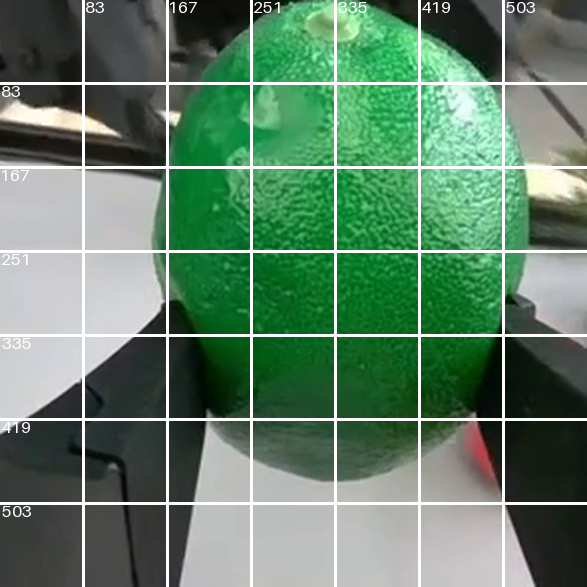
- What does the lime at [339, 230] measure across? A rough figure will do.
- 5 cm
